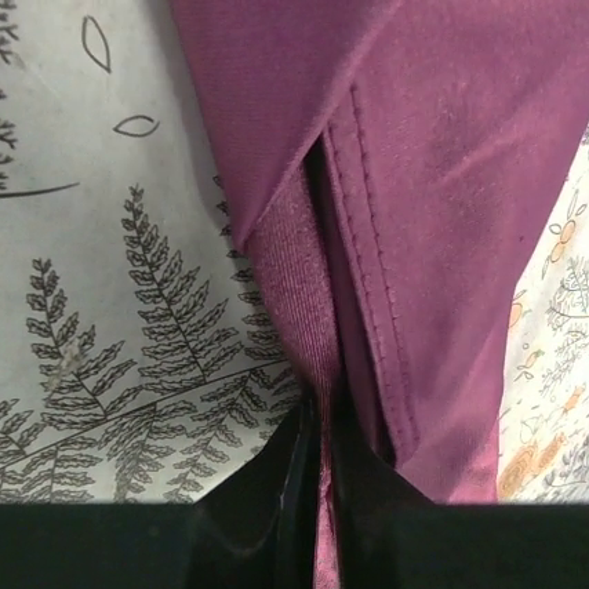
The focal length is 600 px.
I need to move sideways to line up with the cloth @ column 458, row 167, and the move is 3.2 cm to the right.
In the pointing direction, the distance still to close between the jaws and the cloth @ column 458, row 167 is 3.7 cm.
